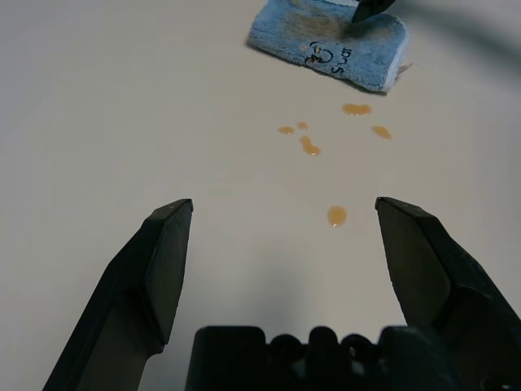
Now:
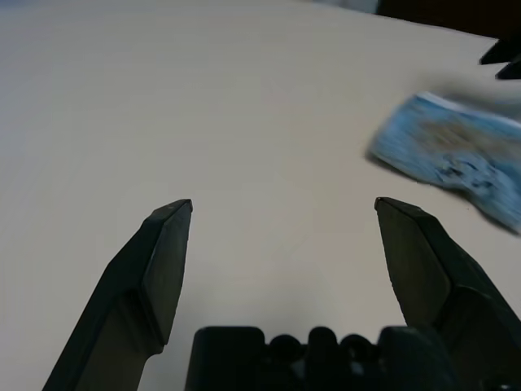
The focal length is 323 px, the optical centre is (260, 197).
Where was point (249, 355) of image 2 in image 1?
on the gripper
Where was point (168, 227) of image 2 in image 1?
on the gripper
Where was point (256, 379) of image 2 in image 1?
on the gripper
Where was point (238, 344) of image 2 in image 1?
on the gripper
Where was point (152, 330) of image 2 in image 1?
on the gripper
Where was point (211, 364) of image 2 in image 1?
on the gripper
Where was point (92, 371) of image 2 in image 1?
on the gripper
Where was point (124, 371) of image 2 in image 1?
on the gripper
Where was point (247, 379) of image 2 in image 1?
on the gripper
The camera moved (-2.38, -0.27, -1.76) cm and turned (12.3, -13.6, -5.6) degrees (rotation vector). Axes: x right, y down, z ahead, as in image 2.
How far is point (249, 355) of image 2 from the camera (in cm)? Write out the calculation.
Same point in image 1: it moves with the camera, so can't triangulate
Depth by eye ≈ 5.8 cm
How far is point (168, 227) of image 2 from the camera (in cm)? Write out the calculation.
Same point in image 1: it moves with the camera, so can't triangulate
Depth by eye ≈ 10.1 cm
